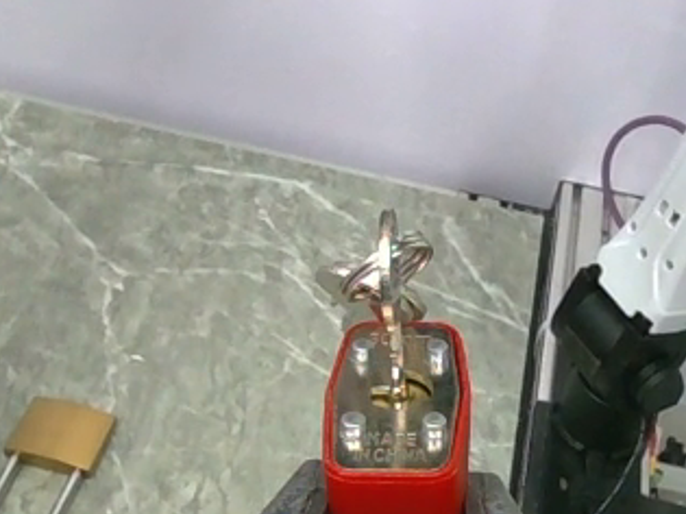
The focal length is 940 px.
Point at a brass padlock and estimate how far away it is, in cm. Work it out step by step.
Position in the image: (62, 432)
Edge pixels: (6, 461), (73, 495)
Span in the image = √((73 - 6)² + (495 - 461)²) = 75 px
Actual span ≈ 5.0 cm
Depth = focal length × actual span / span in the image = 940 × 5.0 / 75 = 62.7 cm
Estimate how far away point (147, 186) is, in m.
0.80
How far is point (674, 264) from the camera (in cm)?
53.9
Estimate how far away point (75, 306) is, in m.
0.70
